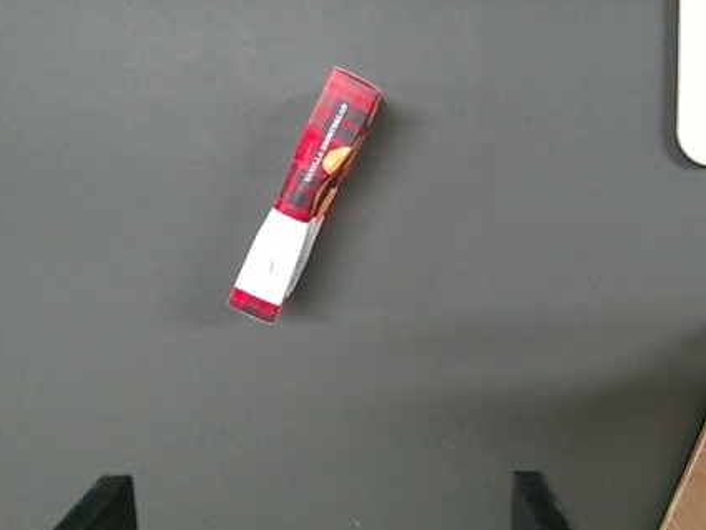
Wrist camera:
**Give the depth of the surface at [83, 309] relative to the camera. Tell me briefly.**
64.2 centimetres from the camera.

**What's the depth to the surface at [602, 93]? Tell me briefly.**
59.0 centimetres.

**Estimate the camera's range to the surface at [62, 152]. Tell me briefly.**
61.5 centimetres from the camera.

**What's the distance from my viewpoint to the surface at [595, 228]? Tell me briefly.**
It's about 61.2 centimetres away.

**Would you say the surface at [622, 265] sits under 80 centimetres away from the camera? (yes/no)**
yes

